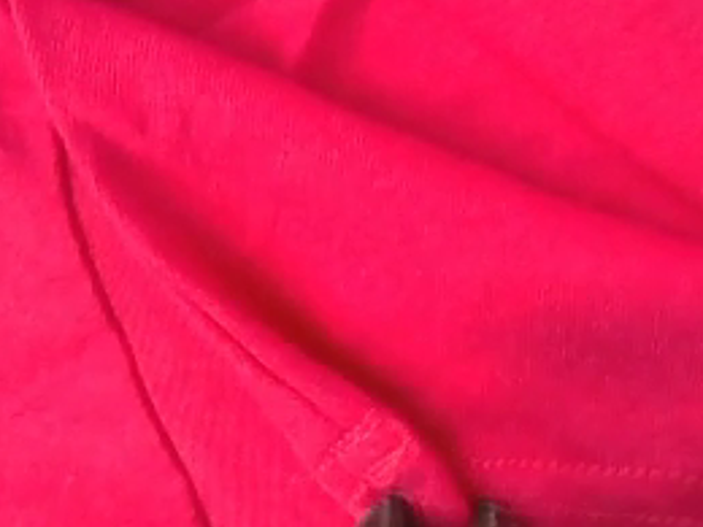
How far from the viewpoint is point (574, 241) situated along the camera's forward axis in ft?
0.45

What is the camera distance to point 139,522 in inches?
6.29

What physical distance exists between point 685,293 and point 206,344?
6.6 centimetres

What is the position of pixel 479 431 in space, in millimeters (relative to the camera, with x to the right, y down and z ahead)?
(18, 23, 144)

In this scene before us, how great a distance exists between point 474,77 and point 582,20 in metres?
0.02

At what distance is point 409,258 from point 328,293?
13 mm

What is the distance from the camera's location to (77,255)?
0.15 metres

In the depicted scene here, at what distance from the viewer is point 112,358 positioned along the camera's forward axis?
157 millimetres

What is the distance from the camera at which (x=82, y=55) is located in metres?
0.15

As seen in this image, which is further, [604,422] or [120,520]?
[120,520]

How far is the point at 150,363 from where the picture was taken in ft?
0.51

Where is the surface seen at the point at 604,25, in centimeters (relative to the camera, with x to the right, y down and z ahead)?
(3.3, -3.0, 13.8)

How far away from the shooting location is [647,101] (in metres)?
0.14

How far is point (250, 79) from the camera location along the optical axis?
146 mm

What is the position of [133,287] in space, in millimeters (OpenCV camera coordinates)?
(-31, 4, 154)

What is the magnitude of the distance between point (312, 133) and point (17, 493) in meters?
0.07

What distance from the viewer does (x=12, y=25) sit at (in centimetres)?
15.4
